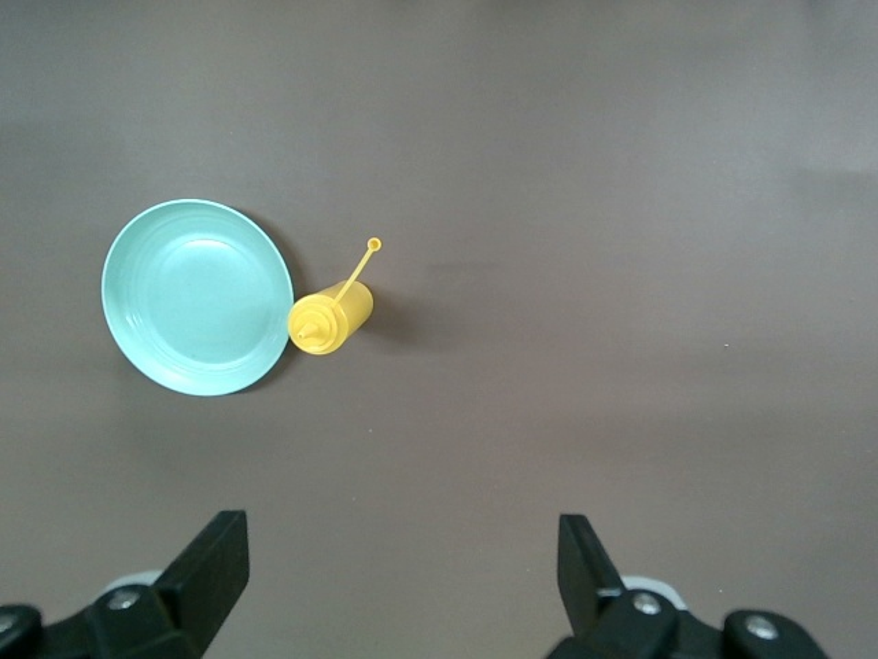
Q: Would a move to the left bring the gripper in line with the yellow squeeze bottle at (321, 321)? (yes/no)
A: yes
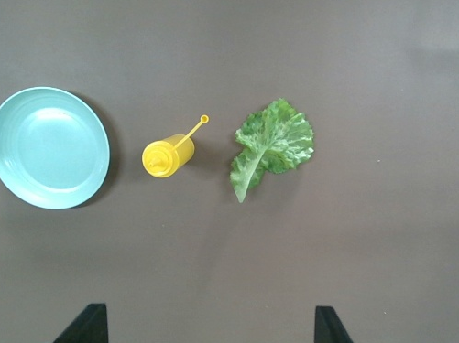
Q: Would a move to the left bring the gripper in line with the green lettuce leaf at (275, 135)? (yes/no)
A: no
